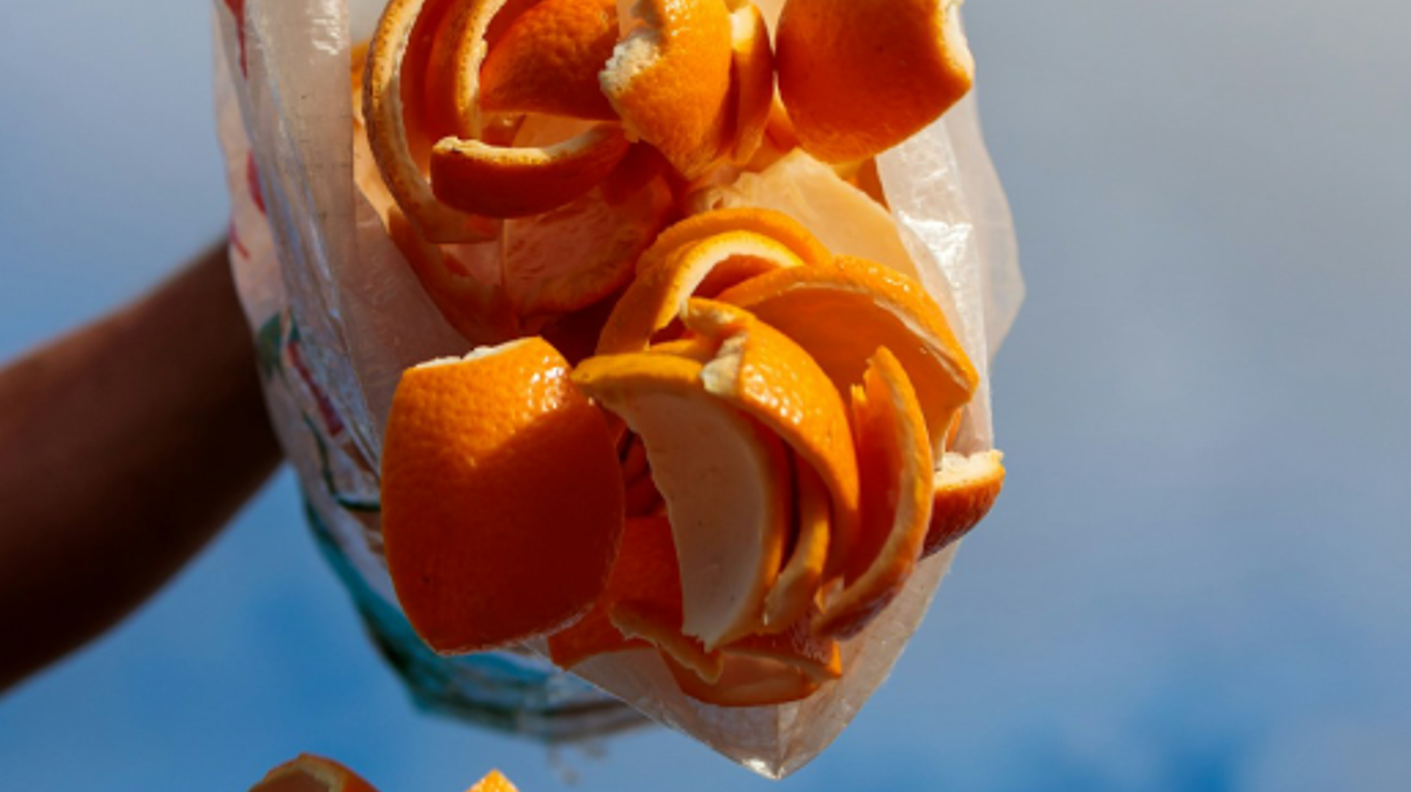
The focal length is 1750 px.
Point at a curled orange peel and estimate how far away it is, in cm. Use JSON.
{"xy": [497, 497], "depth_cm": 34.7}
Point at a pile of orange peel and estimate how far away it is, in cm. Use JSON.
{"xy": [669, 300], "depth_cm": 35.9}
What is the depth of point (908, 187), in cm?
45.5
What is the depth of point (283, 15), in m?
0.44
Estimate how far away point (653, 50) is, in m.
0.38
